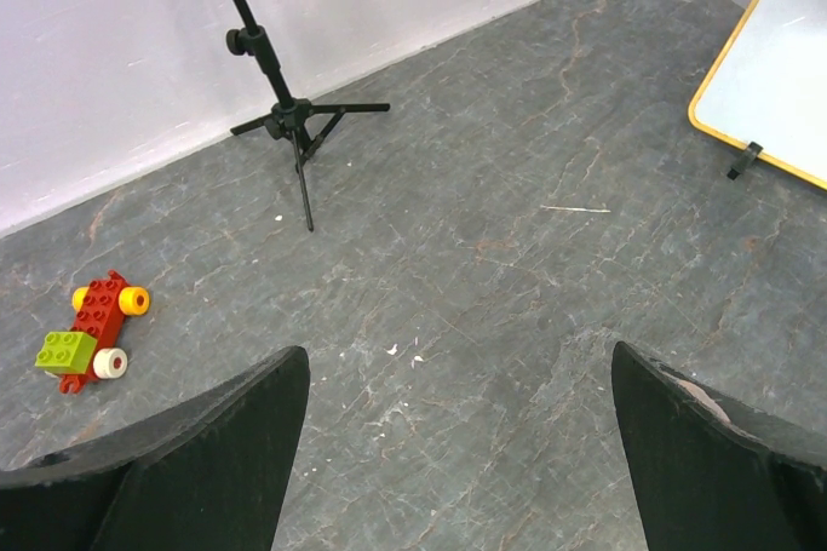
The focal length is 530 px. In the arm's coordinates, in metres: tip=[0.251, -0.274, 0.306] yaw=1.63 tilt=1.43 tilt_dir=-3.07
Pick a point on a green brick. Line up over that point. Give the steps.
Green brick: pixel (69, 345)
Where the gripper would land: (488, 515)
Error right in the picture ≈ -0.352 m
Error up in the picture ≈ 0.131 m
Picture right, in the arm's axes = (cos(yaw), sin(yaw)) = (cos(1.63), sin(1.63)) = (-0.059, 0.998)
Picture up, in the arm's axes = (-sin(yaw), cos(yaw)) = (-0.998, -0.059)
Move = error right × picture right + error up × picture up = -0.352 × (-0.059, 0.998) + 0.131 × (-0.998, -0.059) = (-0.110, -0.359) m
Target = tip + move = (0.251, -0.274) + (-0.110, -0.359) = (0.141, -0.633) m
Length of the move = √((-0.110)² + (-0.359)²) = 0.375 m
Lined up to begin with (within 0.02 m)? 0.375 ≥ 0.02, so no
